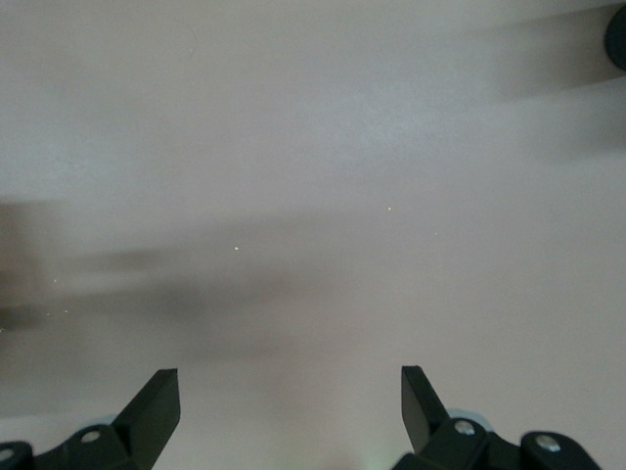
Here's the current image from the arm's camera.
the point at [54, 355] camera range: 64.6 cm.
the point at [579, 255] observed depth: 57.9 cm.
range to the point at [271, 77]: 54.6 cm.
